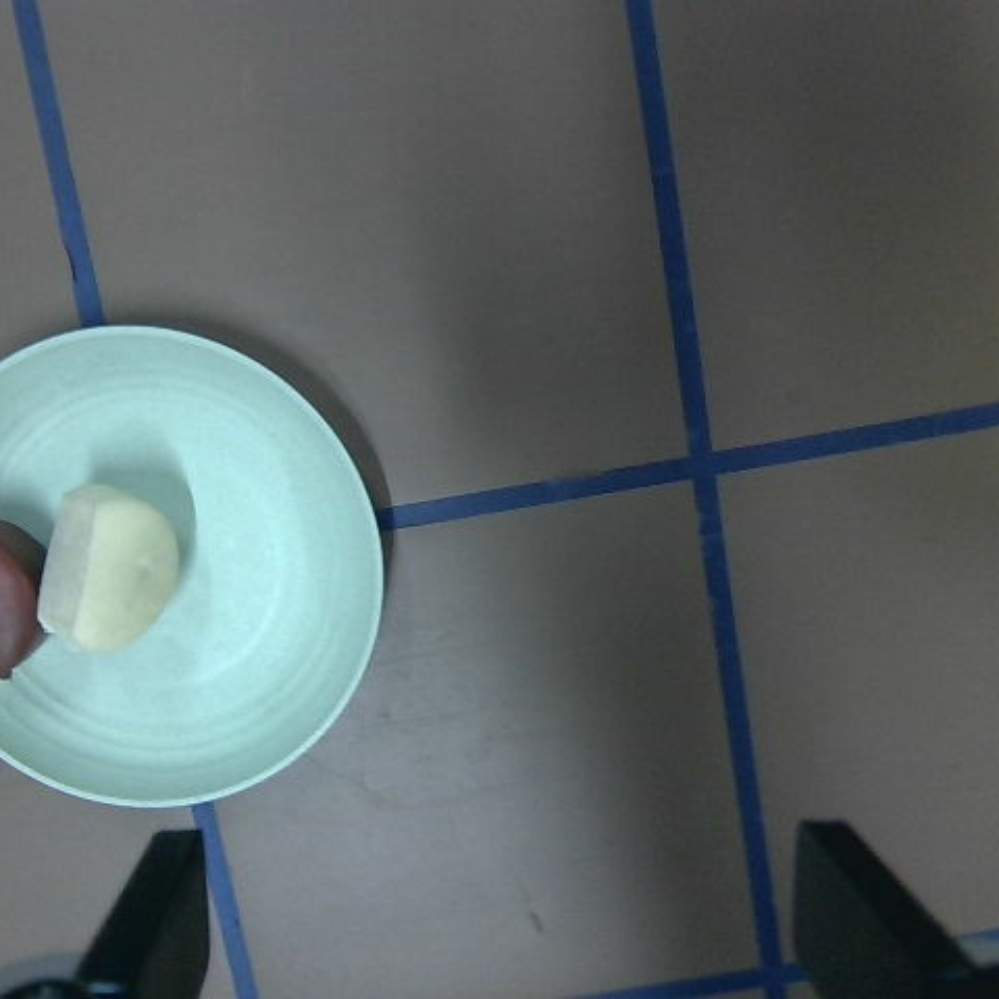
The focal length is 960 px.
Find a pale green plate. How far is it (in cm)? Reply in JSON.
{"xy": [250, 664], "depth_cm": 42.5}
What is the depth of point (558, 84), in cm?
39.0
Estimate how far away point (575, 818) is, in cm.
43.7
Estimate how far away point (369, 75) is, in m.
0.391
